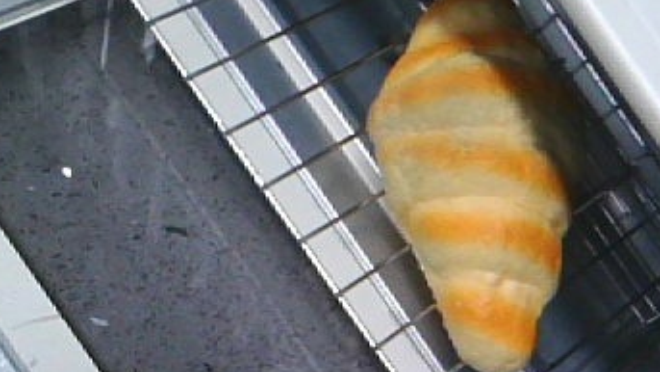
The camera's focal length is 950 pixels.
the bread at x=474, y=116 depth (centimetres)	31
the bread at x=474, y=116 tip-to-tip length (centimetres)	11
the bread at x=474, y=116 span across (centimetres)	7
